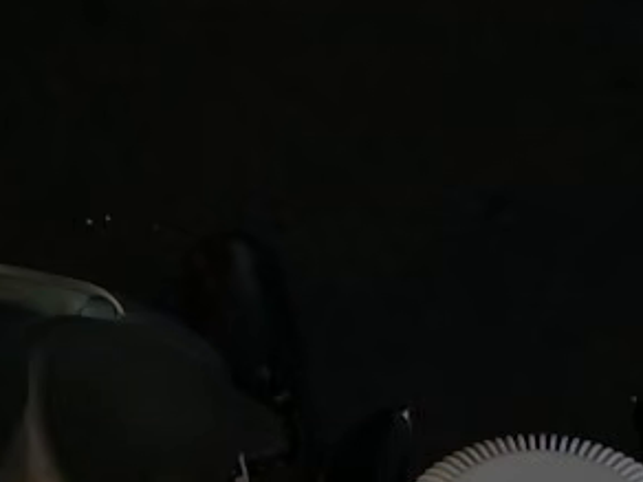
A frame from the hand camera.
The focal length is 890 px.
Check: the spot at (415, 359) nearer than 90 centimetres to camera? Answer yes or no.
yes

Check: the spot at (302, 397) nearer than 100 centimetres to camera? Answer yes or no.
yes

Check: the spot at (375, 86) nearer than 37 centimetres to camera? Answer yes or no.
no

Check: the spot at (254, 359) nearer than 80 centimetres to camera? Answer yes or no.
yes

